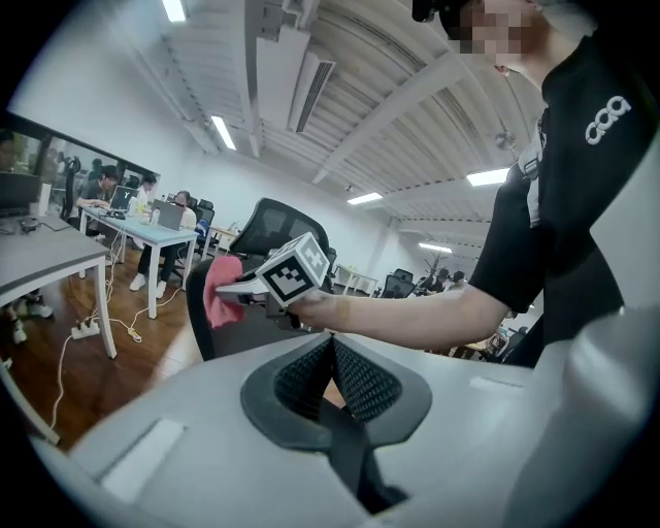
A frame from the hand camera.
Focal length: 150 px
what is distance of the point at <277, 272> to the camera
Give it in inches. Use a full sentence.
In camera coordinates, the point at <277, 272> has a depth of 8.0 inches.

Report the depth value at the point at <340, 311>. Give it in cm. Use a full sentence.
From the viewpoint of this photo, the point at <340, 311> is 22.3 centimeters away.

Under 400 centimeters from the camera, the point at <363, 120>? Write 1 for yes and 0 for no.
1

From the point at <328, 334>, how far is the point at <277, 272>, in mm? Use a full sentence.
Going straight from the point at <328, 334> to the point at <277, 272> covers 129 millimeters.

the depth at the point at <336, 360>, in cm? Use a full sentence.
The point at <336, 360> appears at a camera distance of 9.7 centimeters.

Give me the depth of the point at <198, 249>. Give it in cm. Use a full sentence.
The camera sees the point at <198, 249> at a depth of 250.7 centimeters.

